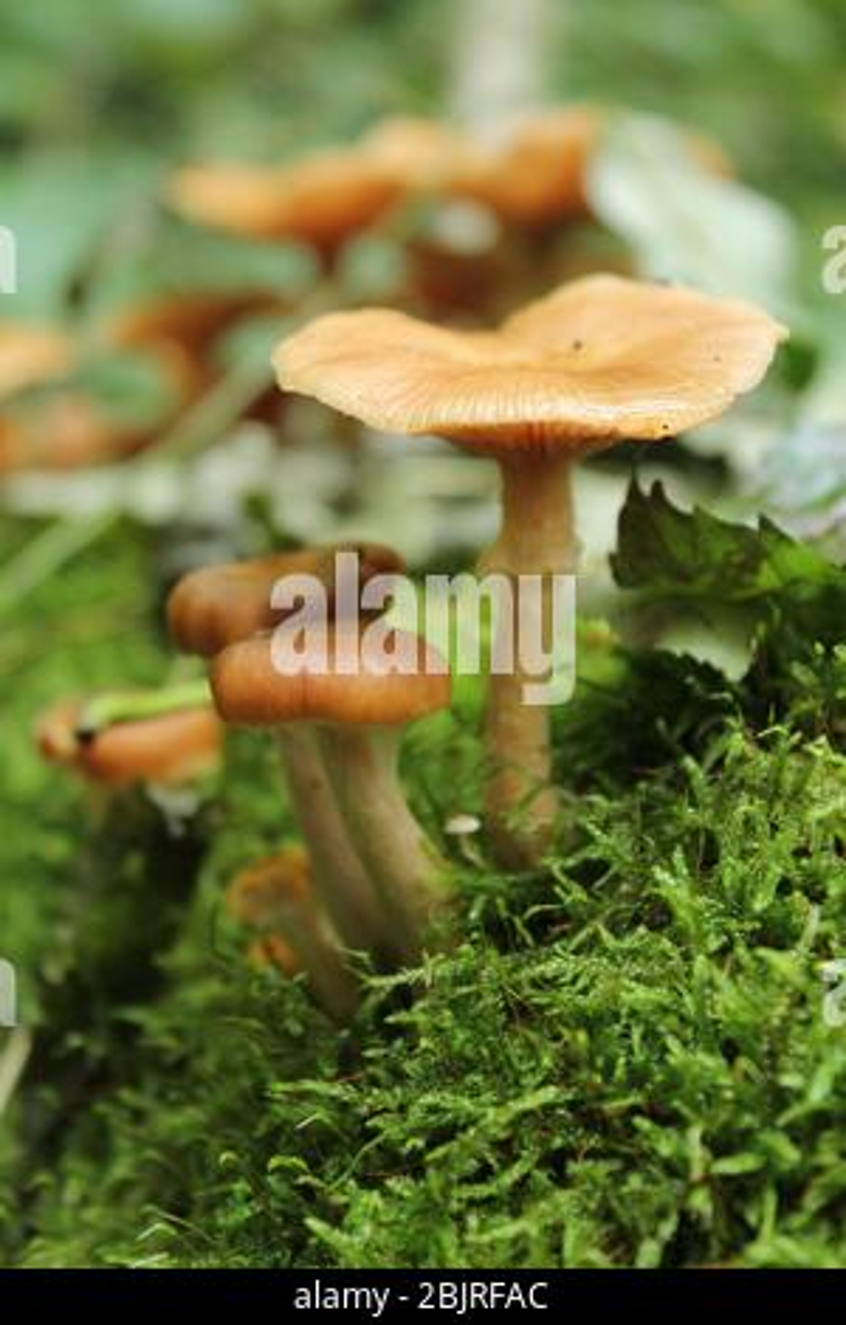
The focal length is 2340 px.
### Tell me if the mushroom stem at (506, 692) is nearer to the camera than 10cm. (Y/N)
N

